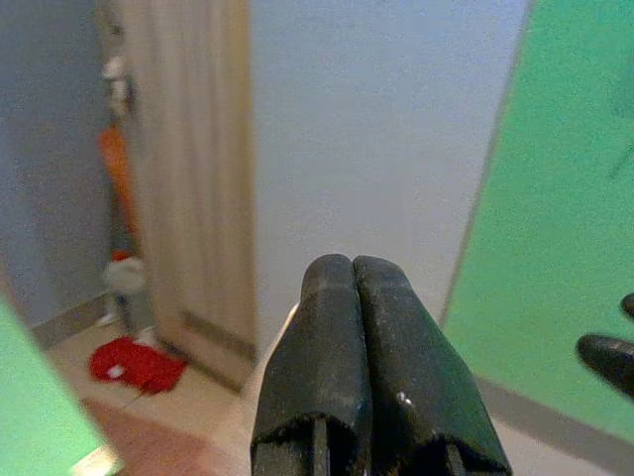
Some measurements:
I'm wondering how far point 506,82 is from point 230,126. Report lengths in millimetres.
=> 466mm
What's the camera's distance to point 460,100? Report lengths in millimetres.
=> 361mm
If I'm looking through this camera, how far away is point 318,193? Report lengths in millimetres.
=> 482mm
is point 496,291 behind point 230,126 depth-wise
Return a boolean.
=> false
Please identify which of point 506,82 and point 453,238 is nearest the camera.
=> point 506,82
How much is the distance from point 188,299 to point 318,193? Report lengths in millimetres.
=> 585mm
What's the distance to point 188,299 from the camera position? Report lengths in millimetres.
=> 941mm
